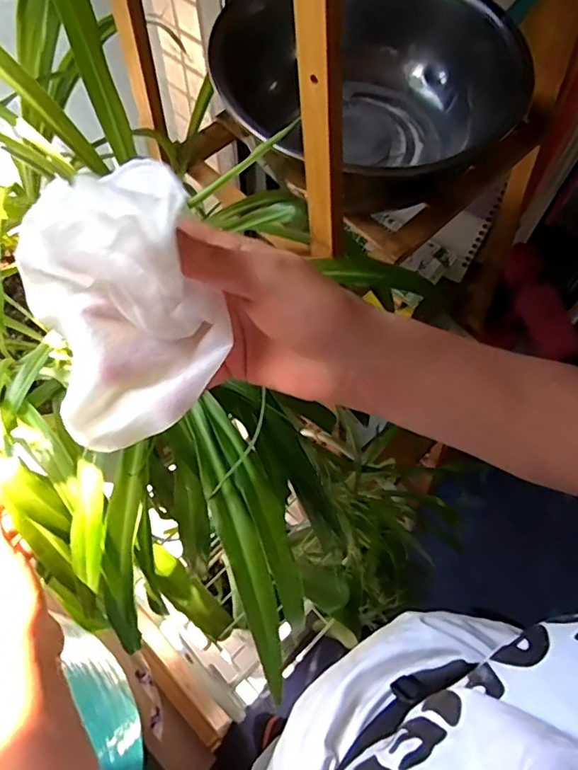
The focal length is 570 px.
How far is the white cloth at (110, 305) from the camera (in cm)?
25.2
